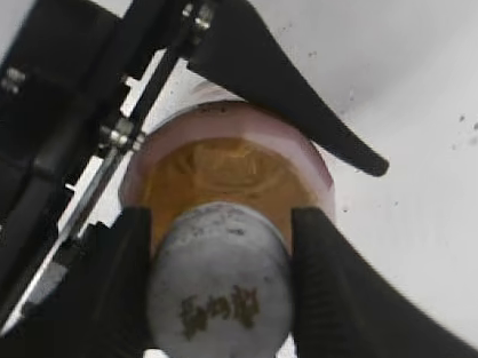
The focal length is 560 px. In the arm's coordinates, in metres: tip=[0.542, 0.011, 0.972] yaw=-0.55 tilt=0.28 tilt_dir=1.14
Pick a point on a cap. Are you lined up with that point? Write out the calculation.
Cap: pixel (217, 305)
Where the gripper would land: (223, 252)
Gap right in the image ≈ -0.001 m
Gap up in the image ≈ -0.003 m
Image right, in the arm's axes = (cos(yaw), sin(yaw)) = (cos(-0.55), sin(-0.55)) = (0.853, -0.523)
Image up, in the arm's axes = (-sin(yaw), cos(yaw)) = (0.523, 0.853)
Move = gap right × image right + gap up × image up = -0.001 × (0.853, -0.523) + (-0.003) × (0.523, 0.853) = (-0.002, -0.002) m
Target = tip + move = (0.542, 0.011) + (-0.002, -0.002) = (0.540, 0.009) m
Distance to move = √((-0.002)² + (-0.002)²) = 0.003 m
Lined up (within 0.02 m)? 0.003 < 0.02, so yes
